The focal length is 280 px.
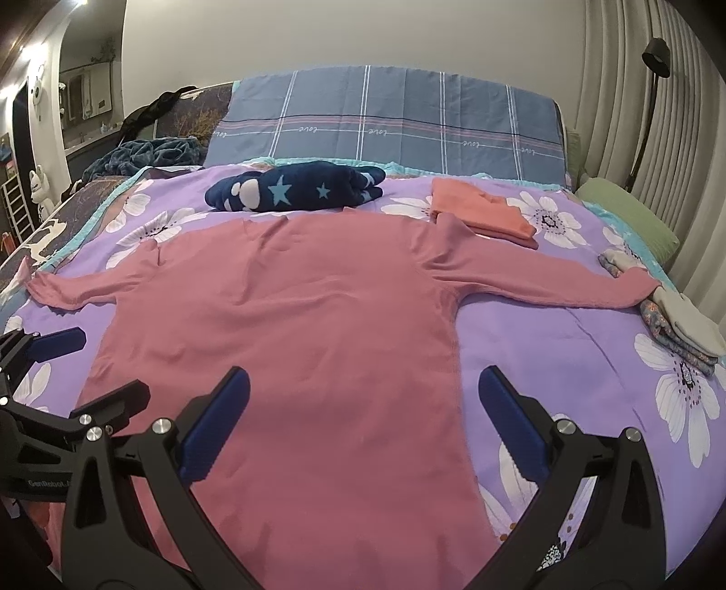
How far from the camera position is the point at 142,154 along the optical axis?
0.782 metres

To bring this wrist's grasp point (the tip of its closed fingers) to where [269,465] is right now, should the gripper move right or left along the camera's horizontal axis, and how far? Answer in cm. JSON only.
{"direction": "left", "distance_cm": 6.7}

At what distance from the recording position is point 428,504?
5.61 inches

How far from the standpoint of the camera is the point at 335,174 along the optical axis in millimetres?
443

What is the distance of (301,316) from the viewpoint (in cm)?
27.5

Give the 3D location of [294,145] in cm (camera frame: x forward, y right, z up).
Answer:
(89.0, -24.9, 51.3)

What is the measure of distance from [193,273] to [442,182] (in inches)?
20.89

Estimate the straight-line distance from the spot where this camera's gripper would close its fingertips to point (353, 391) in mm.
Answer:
95

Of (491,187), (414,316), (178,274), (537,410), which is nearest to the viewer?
(537,410)

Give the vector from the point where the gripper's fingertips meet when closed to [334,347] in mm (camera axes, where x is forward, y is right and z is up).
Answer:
(116, -27, -17)

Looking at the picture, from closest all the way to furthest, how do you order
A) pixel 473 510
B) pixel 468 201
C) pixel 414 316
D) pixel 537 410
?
pixel 537 410 → pixel 473 510 → pixel 414 316 → pixel 468 201

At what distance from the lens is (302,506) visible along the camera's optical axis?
13.9 centimetres

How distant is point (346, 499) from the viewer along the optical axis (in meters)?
0.146

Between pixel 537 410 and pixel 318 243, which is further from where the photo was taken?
pixel 318 243

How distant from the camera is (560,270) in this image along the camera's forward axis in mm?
333

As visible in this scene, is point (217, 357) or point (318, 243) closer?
point (217, 357)

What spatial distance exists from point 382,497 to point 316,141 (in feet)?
3.340

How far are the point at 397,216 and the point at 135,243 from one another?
559 mm

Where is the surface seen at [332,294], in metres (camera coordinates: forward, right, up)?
(0.298, -0.033, -0.007)

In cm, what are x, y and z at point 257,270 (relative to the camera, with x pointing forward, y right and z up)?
(32.3, -12.9, 2.1)

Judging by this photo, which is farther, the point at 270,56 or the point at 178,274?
the point at 270,56

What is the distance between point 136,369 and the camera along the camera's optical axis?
0.658 feet

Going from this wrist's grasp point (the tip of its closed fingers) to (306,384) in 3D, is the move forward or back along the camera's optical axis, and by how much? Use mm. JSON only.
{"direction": "forward", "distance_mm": 86}

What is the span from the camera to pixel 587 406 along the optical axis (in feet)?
0.586

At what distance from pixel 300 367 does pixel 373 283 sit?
12.7 cm

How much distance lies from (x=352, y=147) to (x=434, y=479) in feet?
3.216

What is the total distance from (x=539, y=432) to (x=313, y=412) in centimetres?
16.9
